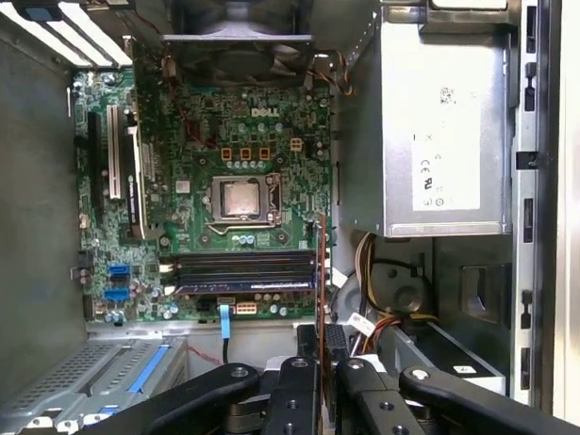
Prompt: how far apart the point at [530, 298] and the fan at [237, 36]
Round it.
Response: It's about 24 centimetres.

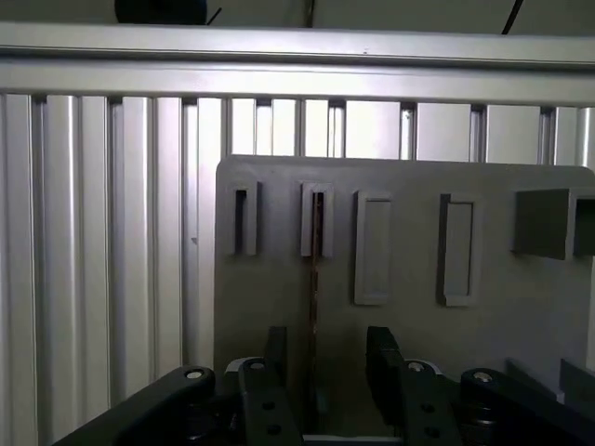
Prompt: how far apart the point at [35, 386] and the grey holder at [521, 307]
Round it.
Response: It's about 27 centimetres.

